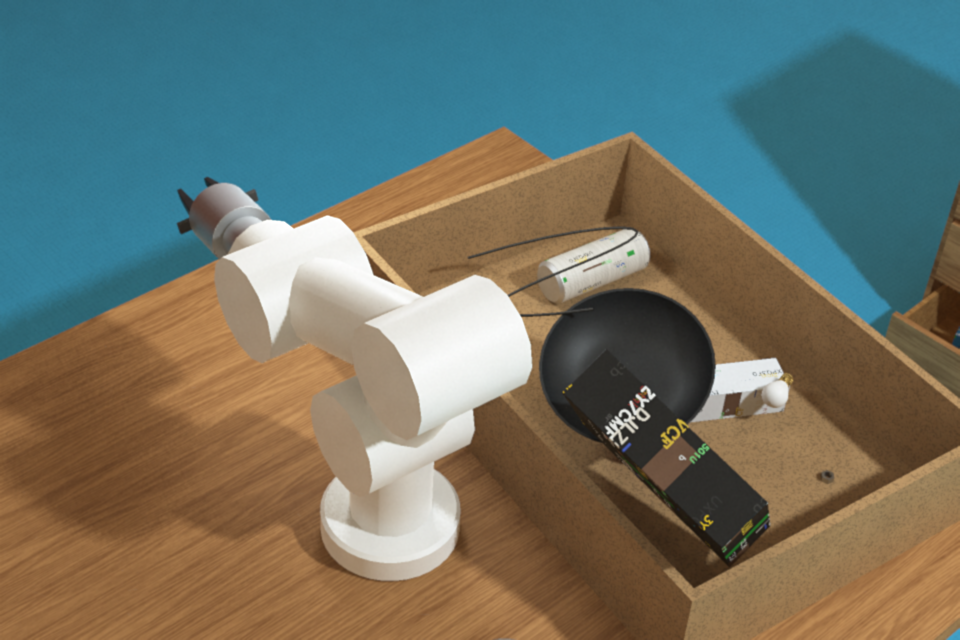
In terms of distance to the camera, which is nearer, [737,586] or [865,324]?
[737,586]

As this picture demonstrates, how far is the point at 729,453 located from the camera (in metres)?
1.693

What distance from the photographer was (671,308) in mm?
1658

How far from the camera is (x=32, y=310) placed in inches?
106.66

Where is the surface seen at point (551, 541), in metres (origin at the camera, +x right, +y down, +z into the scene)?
(0.072, 0.223, 1.588)

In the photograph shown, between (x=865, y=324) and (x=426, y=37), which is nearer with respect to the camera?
(x=865, y=324)

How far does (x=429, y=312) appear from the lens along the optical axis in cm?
132.0

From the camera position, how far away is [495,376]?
4.365 ft

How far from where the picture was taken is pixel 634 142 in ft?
6.287

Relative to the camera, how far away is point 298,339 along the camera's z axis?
147.0cm

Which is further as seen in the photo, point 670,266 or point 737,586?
point 670,266

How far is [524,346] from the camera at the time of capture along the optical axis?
4.388 ft

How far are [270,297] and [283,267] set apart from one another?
0.033 meters

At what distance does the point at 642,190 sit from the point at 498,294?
63.8cm

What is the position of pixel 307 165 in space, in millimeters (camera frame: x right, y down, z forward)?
(-335, -300, 3061)

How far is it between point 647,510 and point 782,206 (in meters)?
1.529

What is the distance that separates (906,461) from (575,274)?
427 mm
